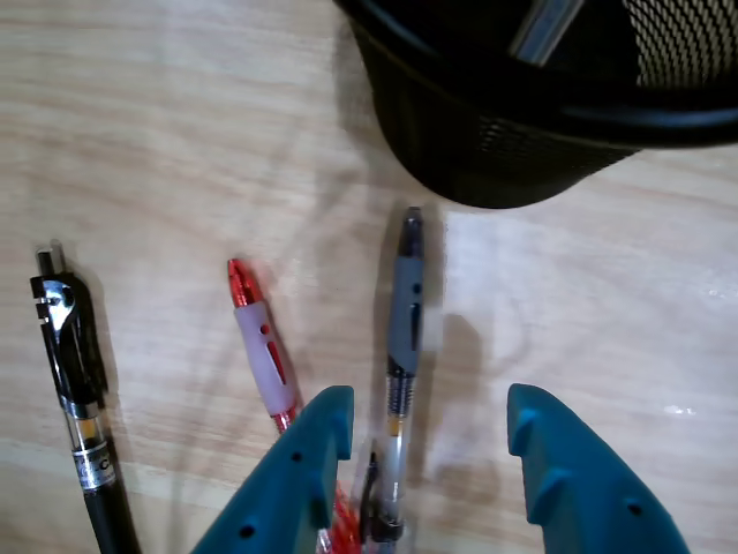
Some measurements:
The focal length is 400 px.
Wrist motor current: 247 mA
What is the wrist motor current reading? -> 247 mA
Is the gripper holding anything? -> No, the gripper's jaws are open and nothing is held between them.
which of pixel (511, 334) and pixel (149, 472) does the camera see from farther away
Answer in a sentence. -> Of pixel (511, 334) and pixel (149, 472), the more distant from the viewpoint is pixel (149, 472).
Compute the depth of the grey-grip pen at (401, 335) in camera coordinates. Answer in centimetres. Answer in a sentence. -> In camera coordinates, the grey-grip pen at (401, 335) has a depth of 14 centimeters.
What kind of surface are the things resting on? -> They are resting on a light surface with a wood-grain look.
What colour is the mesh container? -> The mesh container is black.
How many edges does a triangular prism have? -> A triangular prism has nine edges.
